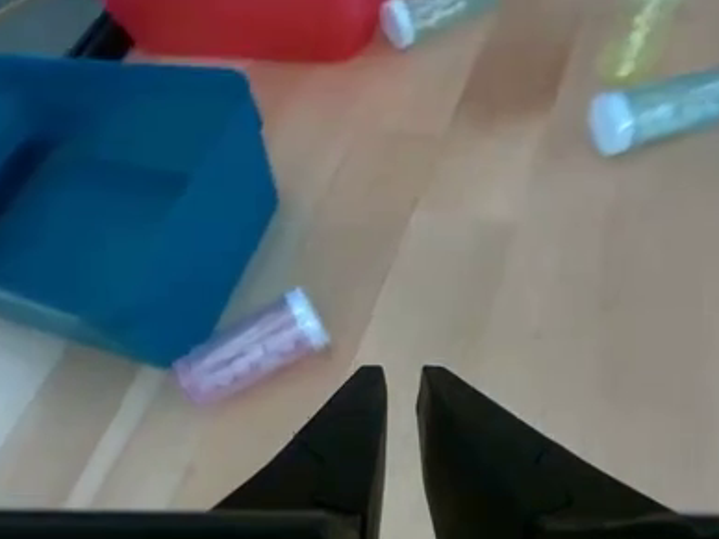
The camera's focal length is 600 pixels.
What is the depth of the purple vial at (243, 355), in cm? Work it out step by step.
Actual size ≈ 6.3 cm
Edges: (184, 390), (317, 313)
Size in the image = √((317 - 184)² + (390 - 313)²) = 154 px
Depth = focal length · actual size / size in the image = 600 · 6.3 / 154 = 24.5 cm
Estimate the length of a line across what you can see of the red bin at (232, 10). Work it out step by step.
Actual size ≈ 17.0 cm
Edges: (108, 11), (378, 11)
Size in the image = 378 - 108 = 270 px
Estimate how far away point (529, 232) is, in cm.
26.3
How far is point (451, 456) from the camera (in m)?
0.09
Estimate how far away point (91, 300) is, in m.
0.30
